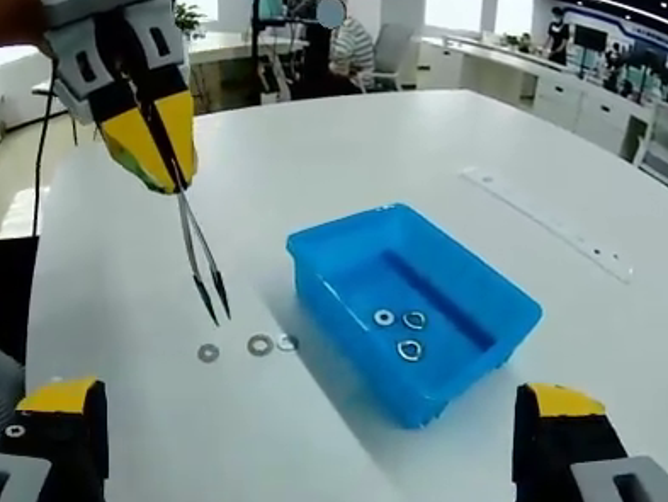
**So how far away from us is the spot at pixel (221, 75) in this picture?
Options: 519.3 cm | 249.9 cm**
249.9 cm

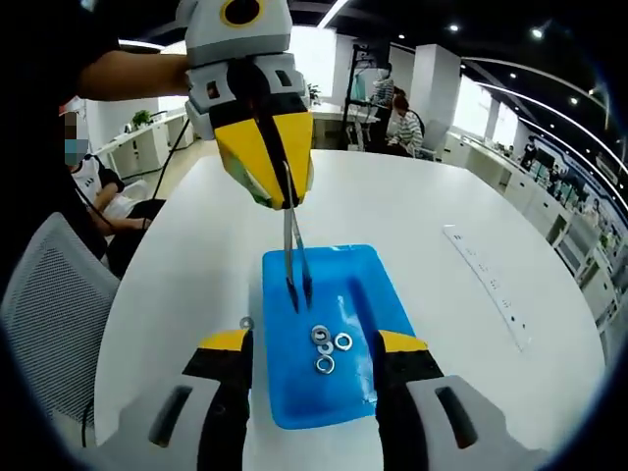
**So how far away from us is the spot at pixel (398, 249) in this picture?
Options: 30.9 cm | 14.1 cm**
30.9 cm

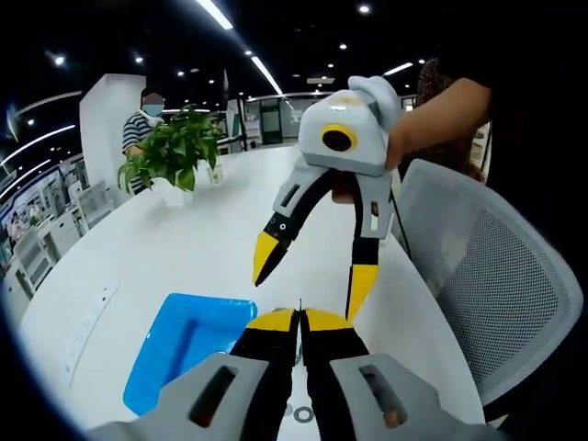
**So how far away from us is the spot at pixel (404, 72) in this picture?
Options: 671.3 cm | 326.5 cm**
326.5 cm

